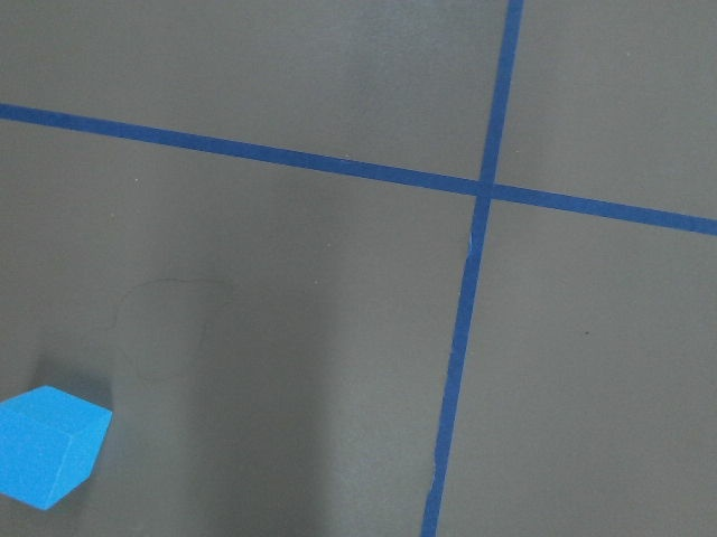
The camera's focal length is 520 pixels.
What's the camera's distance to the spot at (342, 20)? About 34.5 centimeters from the camera.
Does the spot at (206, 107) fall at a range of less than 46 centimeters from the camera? Yes
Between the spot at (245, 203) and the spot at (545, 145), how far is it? Close to 20.4 centimeters.
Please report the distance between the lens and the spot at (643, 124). About 34.4 centimeters.
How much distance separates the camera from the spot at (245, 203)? 34.8 centimeters.
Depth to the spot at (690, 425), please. It's about 34.7 centimeters away.
